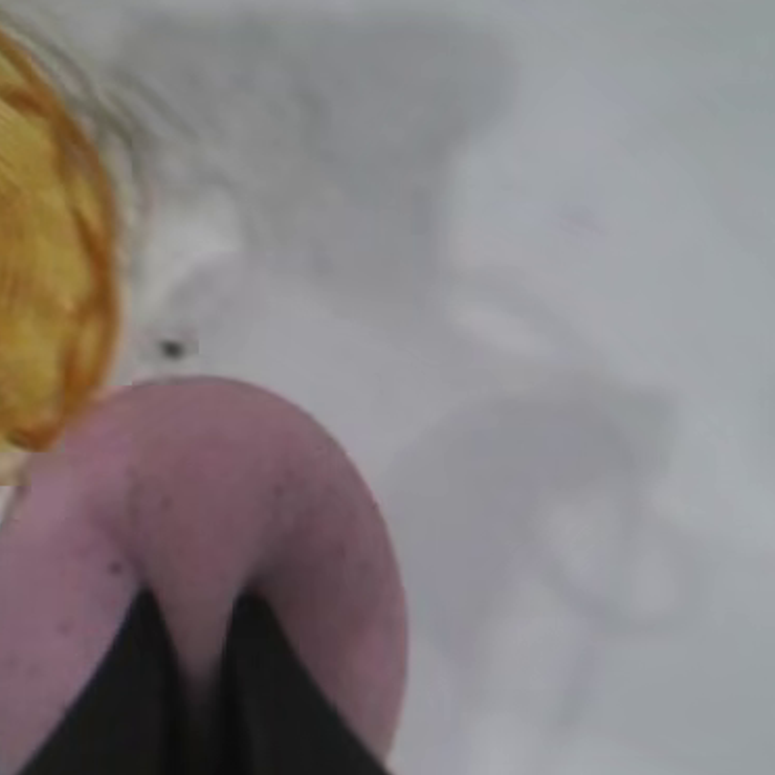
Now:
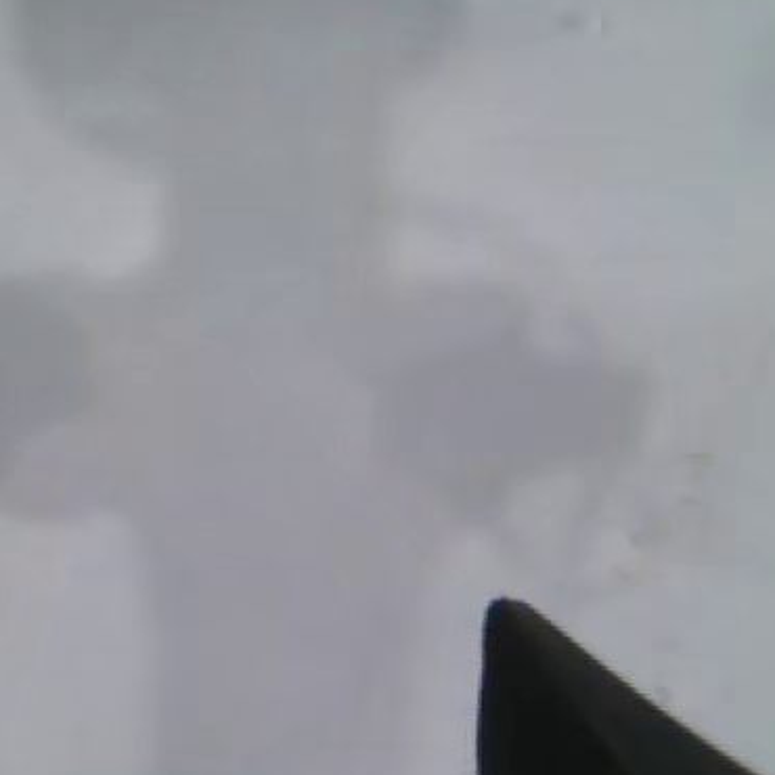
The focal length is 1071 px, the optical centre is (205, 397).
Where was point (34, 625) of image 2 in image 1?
[721, 522]
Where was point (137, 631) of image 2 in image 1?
out of view
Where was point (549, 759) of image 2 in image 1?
on the gripper
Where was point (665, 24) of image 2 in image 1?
out of view
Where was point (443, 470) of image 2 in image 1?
out of view
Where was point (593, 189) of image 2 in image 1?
out of view
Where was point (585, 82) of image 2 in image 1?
out of view
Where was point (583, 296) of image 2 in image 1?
out of view
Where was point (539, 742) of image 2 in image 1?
on the gripper
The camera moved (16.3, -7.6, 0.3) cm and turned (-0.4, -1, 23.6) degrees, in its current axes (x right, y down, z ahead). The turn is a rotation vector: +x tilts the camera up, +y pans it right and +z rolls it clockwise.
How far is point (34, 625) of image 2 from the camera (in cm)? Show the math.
Match in image 1: (721, 522)
Lens distortion: small
With the camera's turn undone = (721, 522) rotated by (0.4, 1, -23.6) degrees = (749, 293)
Shift in x = 749 - 34 = 715 px
Pixels from centre = 749 - 205 = 544 px
Depth = (focal length · move right - pixels from centre · move ahead) / shift = (1071 · 16.3 - 544 · 0.3) / 715 = (17457.3 - 163.2) / 715 = 17294.1 / 715 = 24.2 cm
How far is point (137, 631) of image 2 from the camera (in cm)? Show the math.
Match in image 1: out of view, so can't triangulate
Depth by eye ≈ 24.4 cm
